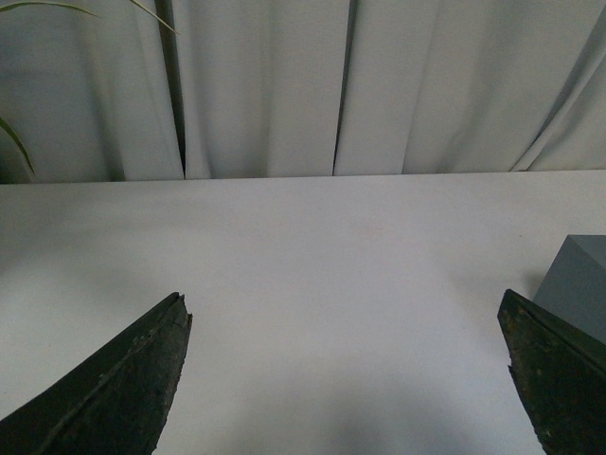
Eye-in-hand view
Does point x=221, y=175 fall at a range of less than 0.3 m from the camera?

No

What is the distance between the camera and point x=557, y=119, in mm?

534 mm

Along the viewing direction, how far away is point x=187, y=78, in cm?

44.7 cm

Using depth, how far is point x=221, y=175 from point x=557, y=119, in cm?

49.1 cm

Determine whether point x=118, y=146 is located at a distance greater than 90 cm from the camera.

No

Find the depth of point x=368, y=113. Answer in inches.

19.7 in

